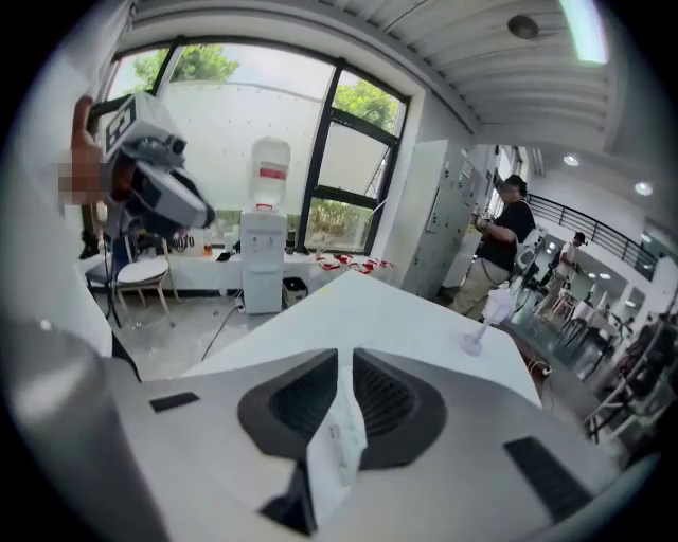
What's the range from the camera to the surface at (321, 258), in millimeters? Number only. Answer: 1390
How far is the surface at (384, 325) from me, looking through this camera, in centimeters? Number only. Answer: 38.4
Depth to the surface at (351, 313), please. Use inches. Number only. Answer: 15.7
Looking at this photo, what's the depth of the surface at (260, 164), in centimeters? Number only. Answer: 82.5
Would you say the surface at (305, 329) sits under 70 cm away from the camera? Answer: Yes
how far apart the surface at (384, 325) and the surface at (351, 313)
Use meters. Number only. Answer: 0.088
